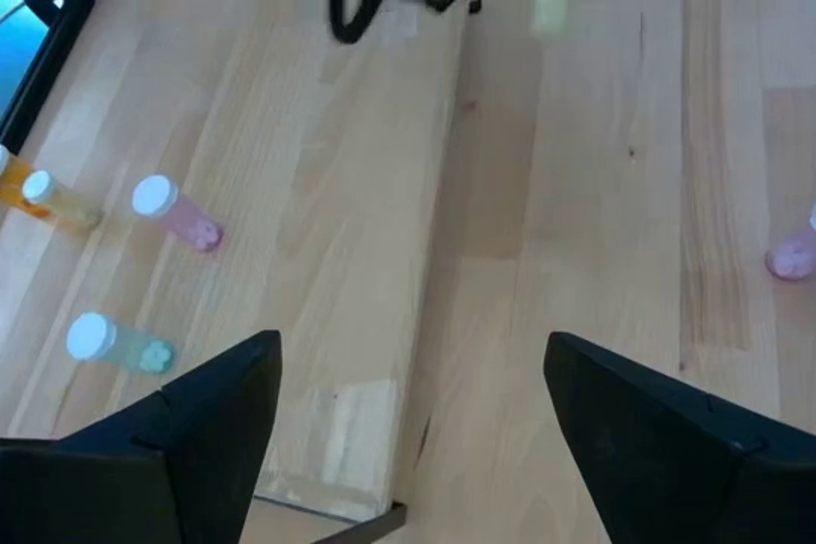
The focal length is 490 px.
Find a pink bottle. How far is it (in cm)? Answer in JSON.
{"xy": [162, 204], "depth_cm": 29.1}
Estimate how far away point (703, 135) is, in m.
0.322
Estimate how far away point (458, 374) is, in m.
0.309
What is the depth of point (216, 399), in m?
0.073
